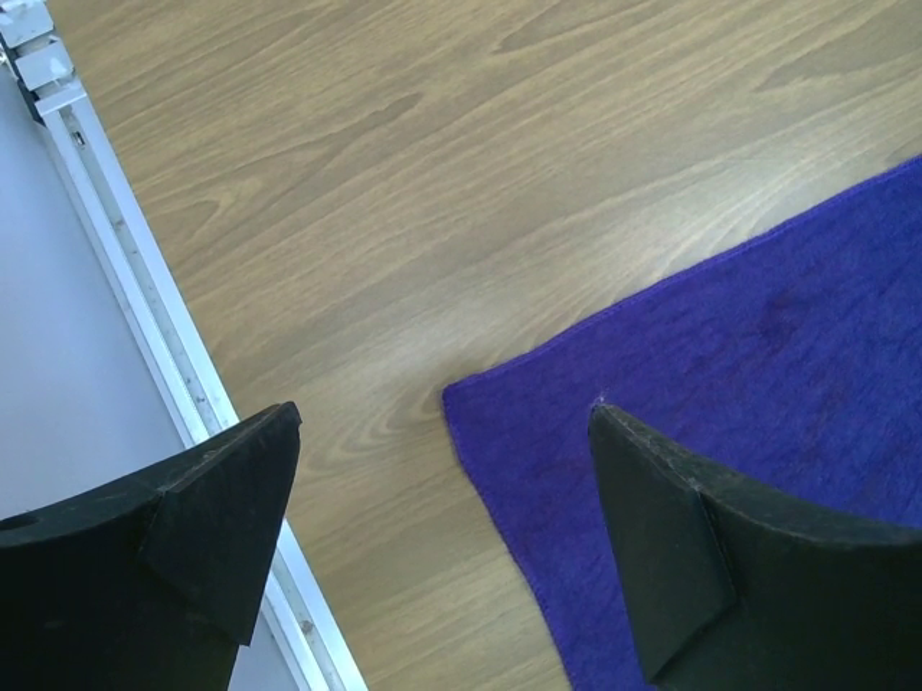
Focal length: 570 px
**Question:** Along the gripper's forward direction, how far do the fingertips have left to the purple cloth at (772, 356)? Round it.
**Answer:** The purple cloth is 12 centimetres ahead.

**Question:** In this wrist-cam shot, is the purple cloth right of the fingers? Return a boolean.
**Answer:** True

